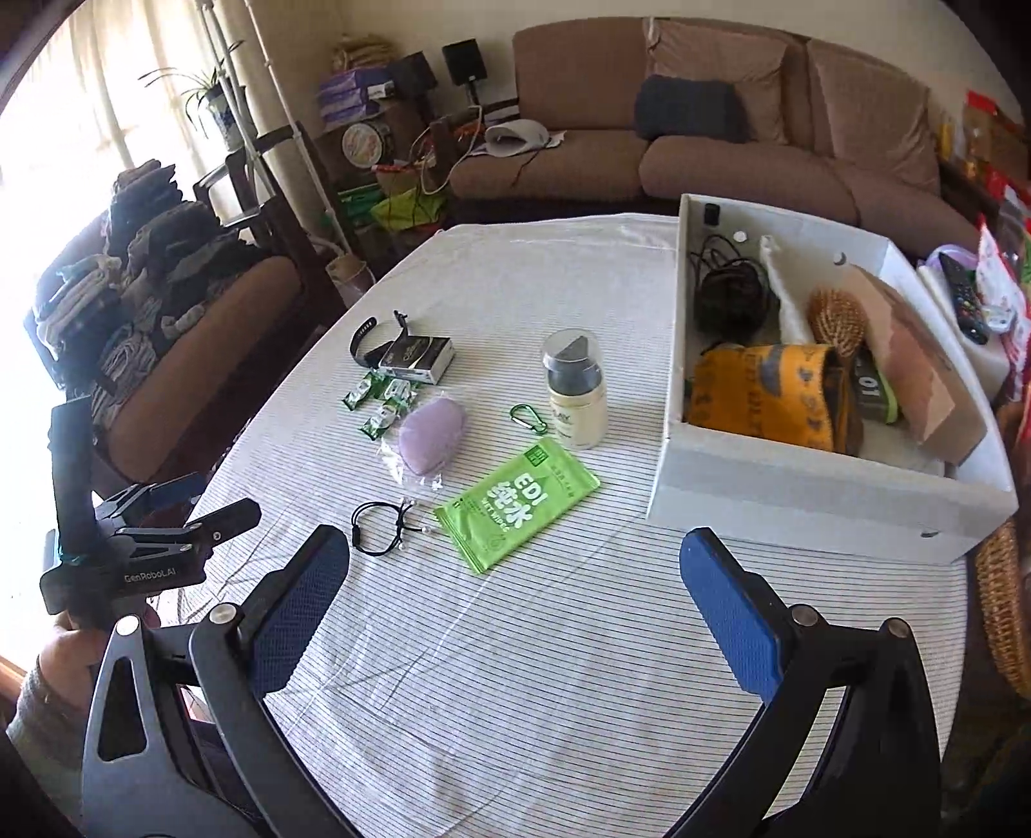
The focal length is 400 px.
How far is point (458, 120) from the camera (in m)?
1.071
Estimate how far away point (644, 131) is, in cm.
106.3
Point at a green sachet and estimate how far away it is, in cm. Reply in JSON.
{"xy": [546, 481], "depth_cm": 32.2}
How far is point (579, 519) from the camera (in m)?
0.296
